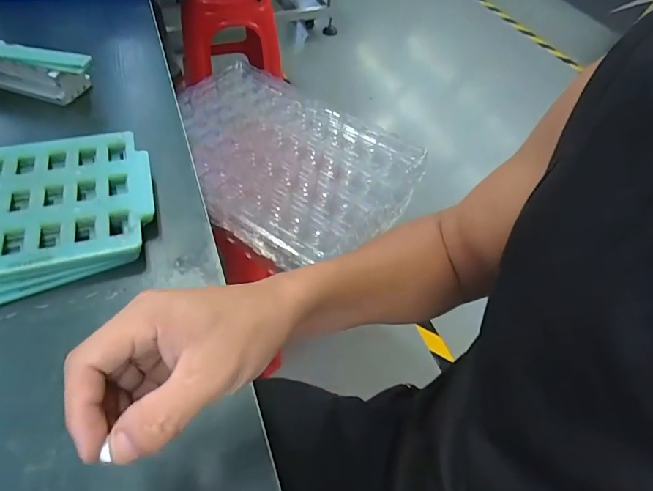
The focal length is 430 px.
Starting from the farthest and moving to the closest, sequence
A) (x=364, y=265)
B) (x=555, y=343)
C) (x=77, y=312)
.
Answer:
(x=77, y=312) > (x=364, y=265) > (x=555, y=343)

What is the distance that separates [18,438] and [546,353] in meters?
0.371

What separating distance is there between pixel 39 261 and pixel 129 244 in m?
0.078

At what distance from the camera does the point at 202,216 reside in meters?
0.464

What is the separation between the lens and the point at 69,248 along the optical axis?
1.287 feet

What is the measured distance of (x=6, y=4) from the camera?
72.5 centimetres

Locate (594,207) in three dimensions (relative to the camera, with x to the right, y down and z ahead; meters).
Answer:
(0.127, -0.019, 0.209)

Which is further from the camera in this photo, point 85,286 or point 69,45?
point 69,45

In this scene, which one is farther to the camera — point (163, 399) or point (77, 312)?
point (77, 312)

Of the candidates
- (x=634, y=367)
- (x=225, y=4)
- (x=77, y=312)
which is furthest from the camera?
(x=225, y=4)

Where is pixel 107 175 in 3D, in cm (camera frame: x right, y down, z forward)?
(-24.4, -7.8, 45.5)

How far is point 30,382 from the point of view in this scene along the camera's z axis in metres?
0.345

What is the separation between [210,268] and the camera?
1.384ft

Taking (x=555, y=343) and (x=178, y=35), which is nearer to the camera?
(x=555, y=343)

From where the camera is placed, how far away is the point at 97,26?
79.5 cm

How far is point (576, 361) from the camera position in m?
0.221

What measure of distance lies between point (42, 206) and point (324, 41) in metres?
2.302

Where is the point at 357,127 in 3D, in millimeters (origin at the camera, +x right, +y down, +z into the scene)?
(63, -247, 872)

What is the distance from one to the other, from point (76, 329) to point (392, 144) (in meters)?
0.666

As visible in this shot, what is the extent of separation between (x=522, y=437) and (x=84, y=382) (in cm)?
24.7

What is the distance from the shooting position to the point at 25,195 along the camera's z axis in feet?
1.423

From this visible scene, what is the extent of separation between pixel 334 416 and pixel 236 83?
0.774 m

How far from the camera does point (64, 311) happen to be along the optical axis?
383mm
